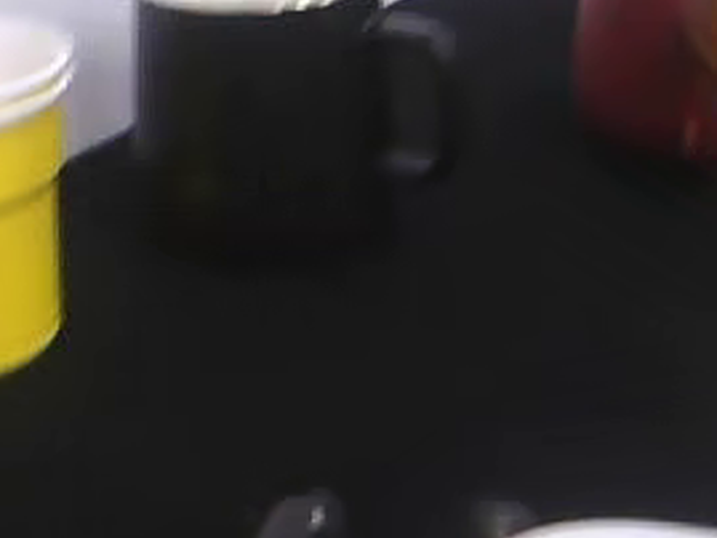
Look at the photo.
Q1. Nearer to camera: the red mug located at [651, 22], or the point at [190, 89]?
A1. point at [190, 89]

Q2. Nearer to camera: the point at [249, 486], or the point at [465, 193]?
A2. point at [249, 486]

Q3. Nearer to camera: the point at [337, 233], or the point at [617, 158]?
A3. point at [337, 233]

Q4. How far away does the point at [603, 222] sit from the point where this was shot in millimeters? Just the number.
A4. 448

